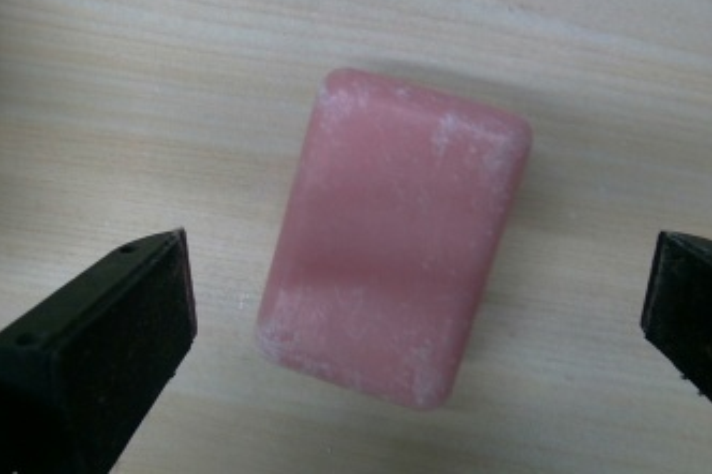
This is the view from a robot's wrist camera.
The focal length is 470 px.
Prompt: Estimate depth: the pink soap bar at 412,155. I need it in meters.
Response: approx. 0.107 m

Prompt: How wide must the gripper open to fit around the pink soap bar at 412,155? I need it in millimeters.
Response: approx. 50 mm

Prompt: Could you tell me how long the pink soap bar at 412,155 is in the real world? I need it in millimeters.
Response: approx. 74 mm

